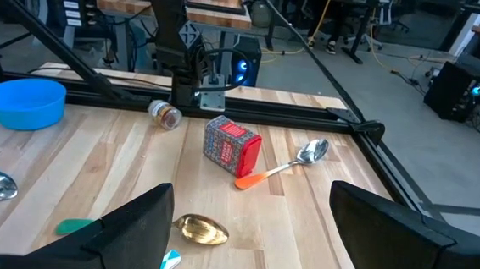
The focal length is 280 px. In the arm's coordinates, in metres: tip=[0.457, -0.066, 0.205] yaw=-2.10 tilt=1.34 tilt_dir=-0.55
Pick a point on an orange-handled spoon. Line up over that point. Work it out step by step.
Orange-handled spoon: at (312, 152)
Where the gripper would land: below the picture
Offset right in the picture ≈ 0.146 m
Offset up in the picture ≈ 0.323 m
Picture right, in the arm's axes = (cos(yaw), sin(yaw)) = (cos(-2.10), sin(-2.10)) = (-0.505, -0.863)
Picture up, in the arm's axes = (-sin(yaw), cos(yaw)) = (0.863, -0.505)
Move = offset right × picture right + offset up × picture up = 0.146 × (-0.505, -0.863) + 0.323 × (0.863, -0.505) = (0.205, -0.289) m
Target = tip + move = (0.457, -0.066) + (0.205, -0.289) = (0.662, -0.355) m
Length of the move = √(0.205² + (-0.289)²) = 0.354 m
Lined up before moving (within 0.02 m)? 0.354 ≥ 0.02, so no
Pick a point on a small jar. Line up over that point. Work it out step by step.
Small jar: at (167, 115)
Where the gripper would land: below the picture
Offset right in the picture ≈ -0.116 m
Offset up in the picture ≈ 0.375 m
Picture right, in the arm's axes = (cos(yaw), sin(yaw)) = (cos(-2.10), sin(-2.10)) = (-0.505, -0.863)
Picture up, in the arm's axes = (-sin(yaw), cos(yaw)) = (0.863, -0.505)
Move = offset right × picture right + offset up × picture up = -0.116 × (-0.505, -0.863) + 0.375 × (0.863, -0.505) = (0.382, -0.089) m
Target = tip + move = (0.457, -0.066) + (0.382, -0.089) = (0.839, -0.155) m
Length of the move = √(0.382² + (-0.089)²) = 0.392 m
Lined up before moving (within 0.02 m)? 0.392 ≥ 0.02, so no
